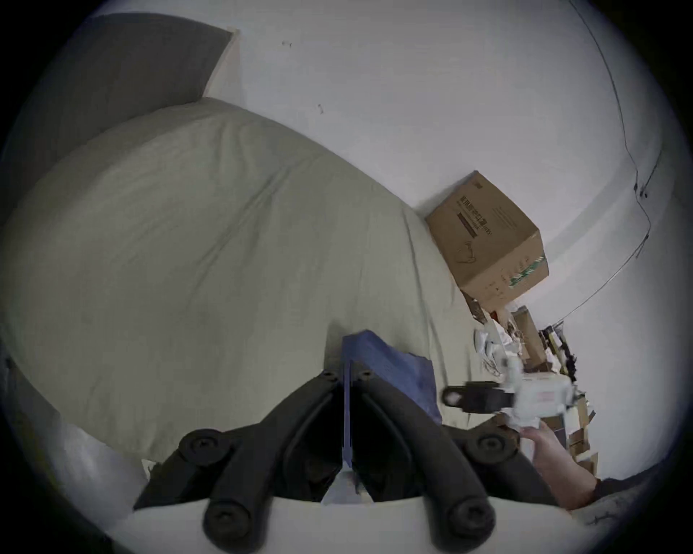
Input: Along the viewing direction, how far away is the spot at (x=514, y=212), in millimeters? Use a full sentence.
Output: The image puts the spot at (x=514, y=212) at a depth of 751 mm.
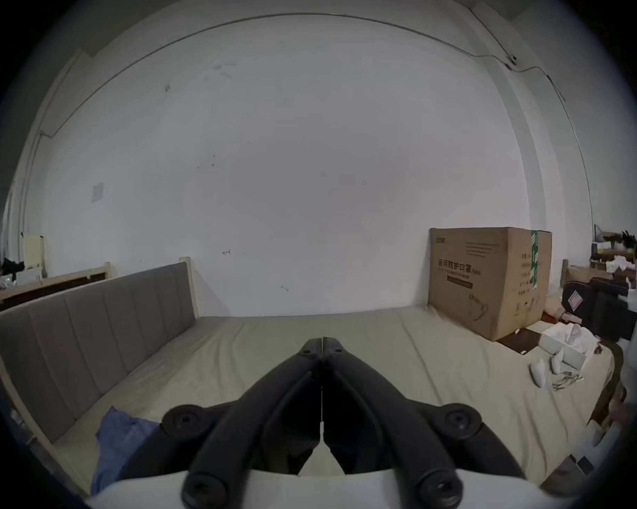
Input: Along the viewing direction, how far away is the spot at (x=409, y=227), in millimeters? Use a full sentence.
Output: The image puts the spot at (x=409, y=227) at a depth of 1130 mm.
